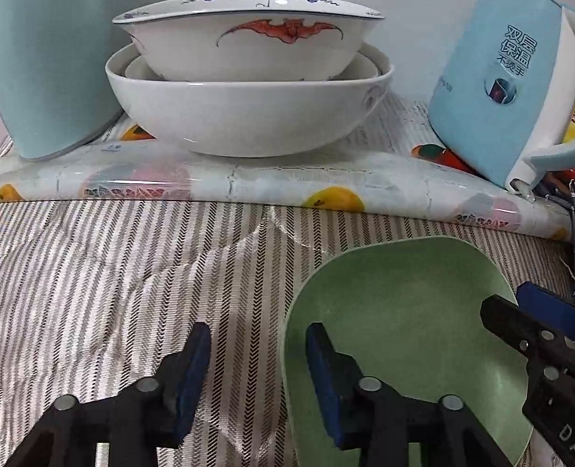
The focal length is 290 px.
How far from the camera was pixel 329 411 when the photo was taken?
0.243 feet

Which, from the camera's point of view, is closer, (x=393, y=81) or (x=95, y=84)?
(x=95, y=84)

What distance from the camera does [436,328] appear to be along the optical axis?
136 millimetres

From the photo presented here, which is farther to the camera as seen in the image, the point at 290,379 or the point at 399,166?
the point at 399,166

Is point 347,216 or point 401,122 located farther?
point 401,122

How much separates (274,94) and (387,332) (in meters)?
0.124

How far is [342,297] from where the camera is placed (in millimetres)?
132

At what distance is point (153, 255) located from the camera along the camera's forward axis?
0.149 metres

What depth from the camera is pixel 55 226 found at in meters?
0.151

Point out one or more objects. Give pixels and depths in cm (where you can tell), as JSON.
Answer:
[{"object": "teal jug", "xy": [39, 42]}, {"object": "green square plate", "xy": [407, 330], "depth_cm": 13.5}, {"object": "fruit-print shelf", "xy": [215, 176], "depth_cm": 15.8}, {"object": "blue kettle", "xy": [531, 83]}]

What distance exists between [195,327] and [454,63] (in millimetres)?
292

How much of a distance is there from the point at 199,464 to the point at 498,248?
9.70 inches

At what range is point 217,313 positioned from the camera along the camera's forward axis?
0.446ft

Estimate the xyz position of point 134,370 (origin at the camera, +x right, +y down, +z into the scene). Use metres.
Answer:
(-0.075, 0.067, 0.114)

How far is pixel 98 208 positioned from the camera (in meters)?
0.162

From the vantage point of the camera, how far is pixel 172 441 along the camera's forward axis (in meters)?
0.058

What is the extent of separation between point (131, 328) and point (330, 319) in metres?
0.101

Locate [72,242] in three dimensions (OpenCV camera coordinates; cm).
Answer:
(-13.9, 0.3, 14.7)
